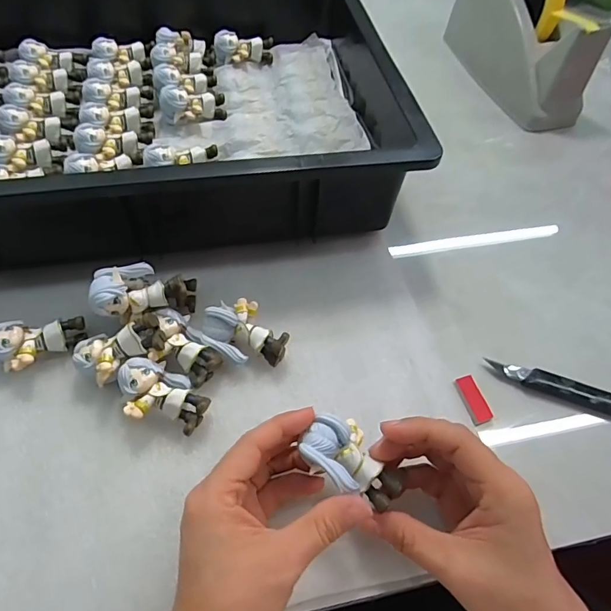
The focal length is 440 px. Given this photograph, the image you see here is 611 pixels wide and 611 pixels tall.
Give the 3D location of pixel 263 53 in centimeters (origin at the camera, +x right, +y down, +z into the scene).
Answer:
(-4.7, -27.7, 48.7)

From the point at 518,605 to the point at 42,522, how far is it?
0.869ft

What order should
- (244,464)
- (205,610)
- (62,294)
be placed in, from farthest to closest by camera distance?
(62,294) → (244,464) → (205,610)

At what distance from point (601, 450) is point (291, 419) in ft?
0.719

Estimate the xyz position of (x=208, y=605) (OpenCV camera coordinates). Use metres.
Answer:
(-0.044, 0.137, 0.194)

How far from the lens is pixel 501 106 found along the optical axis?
1.706 feet

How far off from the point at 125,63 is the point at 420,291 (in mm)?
369

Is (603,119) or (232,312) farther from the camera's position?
(603,119)

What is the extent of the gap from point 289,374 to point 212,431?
0.067 meters

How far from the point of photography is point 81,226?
365mm

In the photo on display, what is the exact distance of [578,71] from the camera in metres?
0.474

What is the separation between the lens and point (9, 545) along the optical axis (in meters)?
0.246

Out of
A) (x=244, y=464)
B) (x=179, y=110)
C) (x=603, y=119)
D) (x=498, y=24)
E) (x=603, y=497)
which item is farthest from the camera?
(x=603, y=119)

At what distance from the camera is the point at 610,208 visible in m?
0.448

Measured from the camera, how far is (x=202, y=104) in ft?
1.383

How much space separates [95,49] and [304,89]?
0.706 feet

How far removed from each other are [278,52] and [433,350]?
384mm

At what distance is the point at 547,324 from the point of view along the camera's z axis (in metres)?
0.366

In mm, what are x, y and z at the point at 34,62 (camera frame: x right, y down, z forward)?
(-266, -238, 428)

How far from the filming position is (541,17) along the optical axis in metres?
0.477

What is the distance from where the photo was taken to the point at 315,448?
0.796ft

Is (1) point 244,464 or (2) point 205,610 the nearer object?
(2) point 205,610

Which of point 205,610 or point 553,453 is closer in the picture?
point 205,610
